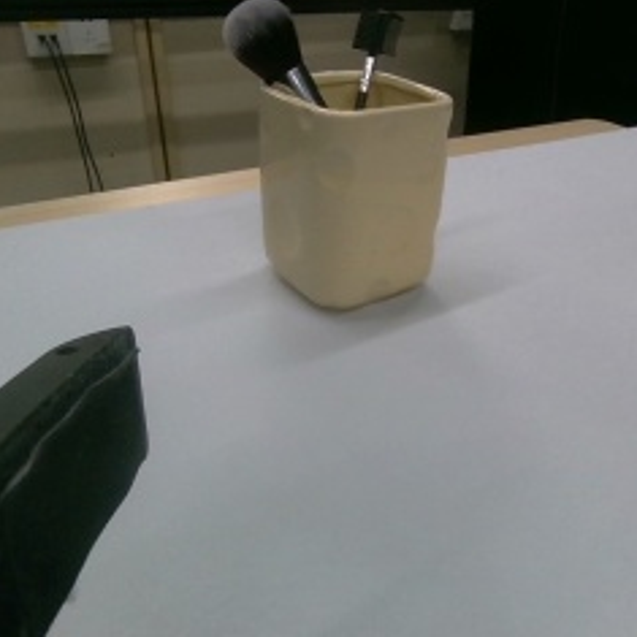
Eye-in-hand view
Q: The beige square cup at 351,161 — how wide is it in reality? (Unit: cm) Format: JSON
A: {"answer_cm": 9.7}
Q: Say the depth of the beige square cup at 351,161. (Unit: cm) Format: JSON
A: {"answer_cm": 27.0}
